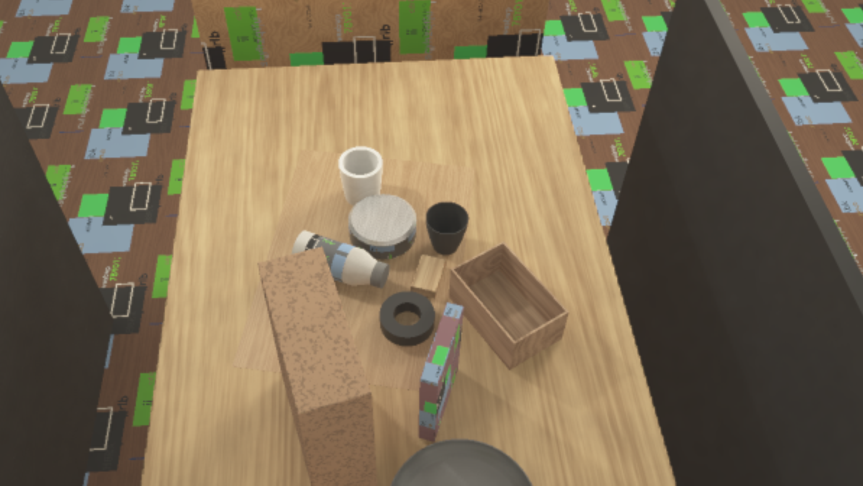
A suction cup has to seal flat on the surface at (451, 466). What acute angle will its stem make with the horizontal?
Around 90 degrees
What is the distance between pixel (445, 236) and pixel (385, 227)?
Around 79 mm
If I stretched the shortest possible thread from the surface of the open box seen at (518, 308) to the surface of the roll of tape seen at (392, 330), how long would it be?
Around 30 mm
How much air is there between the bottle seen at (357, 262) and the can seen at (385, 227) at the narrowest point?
Around 9 mm
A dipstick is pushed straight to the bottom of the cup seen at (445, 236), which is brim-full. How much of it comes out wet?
Around 52 mm
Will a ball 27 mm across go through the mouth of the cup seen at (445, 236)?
Yes
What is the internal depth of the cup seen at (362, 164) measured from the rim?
Around 53 mm
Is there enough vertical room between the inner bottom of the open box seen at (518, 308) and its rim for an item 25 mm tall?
Yes
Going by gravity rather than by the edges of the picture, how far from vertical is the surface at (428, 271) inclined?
Around 90 degrees
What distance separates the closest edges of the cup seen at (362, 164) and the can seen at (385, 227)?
Around 7 mm
